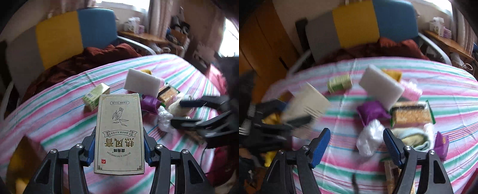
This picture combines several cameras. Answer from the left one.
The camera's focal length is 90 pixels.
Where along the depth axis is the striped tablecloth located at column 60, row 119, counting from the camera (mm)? 199 millimeters
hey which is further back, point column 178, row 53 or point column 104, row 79 point column 178, row 53
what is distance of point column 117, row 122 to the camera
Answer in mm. 98 millimeters
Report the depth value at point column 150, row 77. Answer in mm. 225 millimeters
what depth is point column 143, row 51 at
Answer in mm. 629 millimeters
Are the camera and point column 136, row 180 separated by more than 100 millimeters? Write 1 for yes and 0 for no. 1
